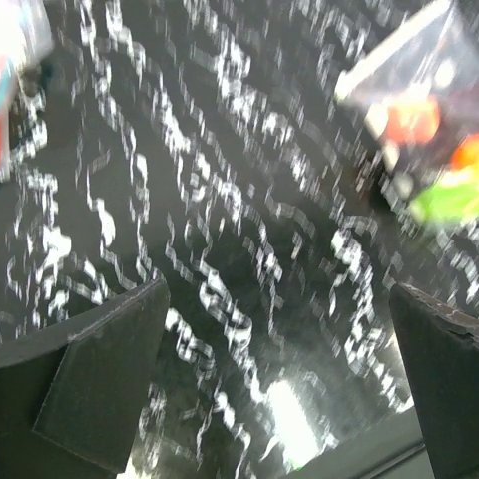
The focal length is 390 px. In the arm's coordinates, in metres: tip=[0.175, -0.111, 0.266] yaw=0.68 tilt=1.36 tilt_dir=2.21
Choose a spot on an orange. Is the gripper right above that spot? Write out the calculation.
Orange: pixel (414, 119)
Going straight down, the gripper lands at: (234, 386)
Error right in the image ≈ 0.192 m
Error up in the image ≈ 0.303 m
Image right, in the arm's axes = (cos(yaw), sin(yaw)) = (cos(0.68), sin(0.68)) = (0.778, 0.629)
Image up, in the arm's axes = (-sin(yaw), cos(yaw)) = (-0.629, 0.778)
Move = error right * image right + error up * image up = 0.192 * (0.778, 0.629) + 0.303 * (-0.629, 0.778) = (-0.041, 0.357) m
New position = tip + move = (0.175, -0.111) + (-0.041, 0.357) = (0.134, 0.246) m
Length of the move = sqrt((-0.041)^2 + 0.357^2) = 0.359 m
Lined up (within 0.02 m)? 0.359 >= 0.02, so no
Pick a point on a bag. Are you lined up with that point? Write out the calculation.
Bag: pixel (432, 99)
Going straight down, the gripper lands at: (234, 386)
Error right in the image ≈ 0.223 m
Error up in the image ≈ 0.342 m
Image right, in the arm's axes = (cos(yaw), sin(yaw)) = (cos(0.68), sin(0.68)) = (0.778, 0.629)
Image up, in the arm's axes = (-sin(yaw), cos(yaw)) = (-0.629, 0.778)
Move = error right * image right + error up * image up = 0.223 * (0.778, 0.629) + 0.342 * (-0.629, 0.778) = (-0.042, 0.406) m
New position = tip + move = (0.175, -0.111) + (-0.042, 0.406) = (0.133, 0.295) m
Length of the move = sqrt((-0.042)^2 + 0.406^2) = 0.408 m
Lined up (within 0.02 m)? 0.408 >= 0.02, so no
